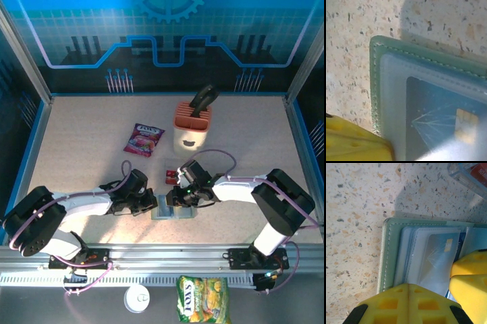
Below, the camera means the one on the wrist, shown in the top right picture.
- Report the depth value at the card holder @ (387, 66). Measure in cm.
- about 11.4 cm
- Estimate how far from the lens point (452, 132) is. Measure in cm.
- about 9.2 cm
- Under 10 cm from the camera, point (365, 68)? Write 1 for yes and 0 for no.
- 0
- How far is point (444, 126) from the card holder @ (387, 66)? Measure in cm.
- about 3.5 cm
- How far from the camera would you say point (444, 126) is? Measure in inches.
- about 3.7 in
